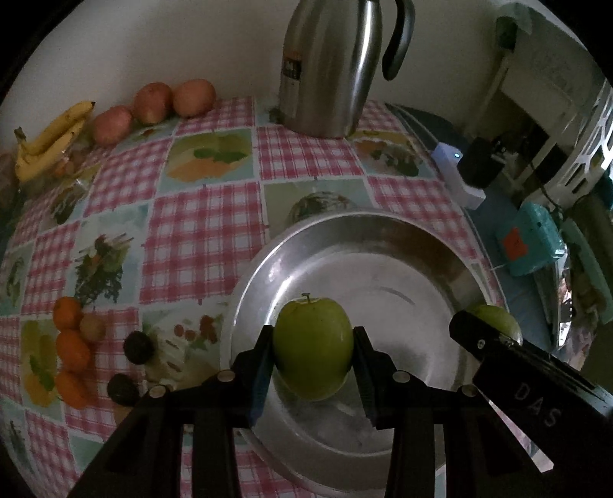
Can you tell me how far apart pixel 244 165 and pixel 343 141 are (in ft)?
0.48

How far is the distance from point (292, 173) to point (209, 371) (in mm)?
216

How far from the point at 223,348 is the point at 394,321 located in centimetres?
14.0

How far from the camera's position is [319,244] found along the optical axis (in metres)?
0.20

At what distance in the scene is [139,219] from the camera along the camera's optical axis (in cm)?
20.1

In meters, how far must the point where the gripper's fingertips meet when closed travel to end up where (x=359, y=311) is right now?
0.07

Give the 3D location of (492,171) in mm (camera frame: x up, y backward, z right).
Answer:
(130, -224, 241)

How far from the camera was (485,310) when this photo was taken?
0.380 feet

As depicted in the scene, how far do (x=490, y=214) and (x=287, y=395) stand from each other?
14.81 inches

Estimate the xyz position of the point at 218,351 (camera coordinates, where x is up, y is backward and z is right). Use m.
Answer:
(-0.064, -0.164, -0.071)

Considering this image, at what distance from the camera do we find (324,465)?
0.403 feet

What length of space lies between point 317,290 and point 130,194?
0.25m

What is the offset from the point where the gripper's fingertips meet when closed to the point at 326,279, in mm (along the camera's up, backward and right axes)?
(27, -69, 14)

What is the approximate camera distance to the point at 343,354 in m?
0.10

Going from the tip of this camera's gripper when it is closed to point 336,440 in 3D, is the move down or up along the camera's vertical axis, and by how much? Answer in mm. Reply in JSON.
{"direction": "down", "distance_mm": 95}

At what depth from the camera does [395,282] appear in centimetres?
20.8

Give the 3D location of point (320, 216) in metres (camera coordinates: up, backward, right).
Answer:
(0.043, -0.188, 0.008)

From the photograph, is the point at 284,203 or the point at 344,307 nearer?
the point at 344,307

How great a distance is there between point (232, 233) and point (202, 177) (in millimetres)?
92

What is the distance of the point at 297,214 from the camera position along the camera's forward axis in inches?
8.97

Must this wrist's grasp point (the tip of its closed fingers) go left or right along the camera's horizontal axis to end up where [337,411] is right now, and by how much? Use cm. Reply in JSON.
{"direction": "right", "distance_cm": 2.1}

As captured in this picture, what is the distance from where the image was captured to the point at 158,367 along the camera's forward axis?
0.15m

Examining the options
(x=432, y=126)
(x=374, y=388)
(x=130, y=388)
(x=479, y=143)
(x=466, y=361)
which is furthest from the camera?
(x=432, y=126)

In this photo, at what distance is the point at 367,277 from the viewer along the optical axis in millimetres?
206

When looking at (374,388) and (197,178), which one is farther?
(197,178)

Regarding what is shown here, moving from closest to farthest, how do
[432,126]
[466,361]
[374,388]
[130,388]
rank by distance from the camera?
[374,388]
[130,388]
[466,361]
[432,126]

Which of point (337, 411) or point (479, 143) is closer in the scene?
point (337, 411)
